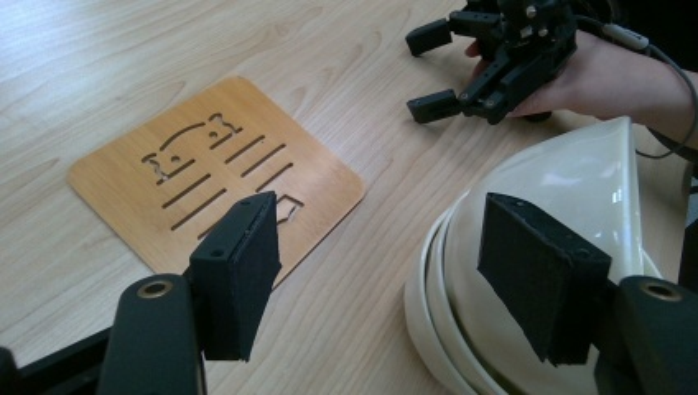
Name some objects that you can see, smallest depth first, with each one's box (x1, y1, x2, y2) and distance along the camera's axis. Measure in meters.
1. white bowl: [443, 118, 657, 393], 0.112 m
2. wooden trivet: [69, 77, 364, 285], 0.224 m

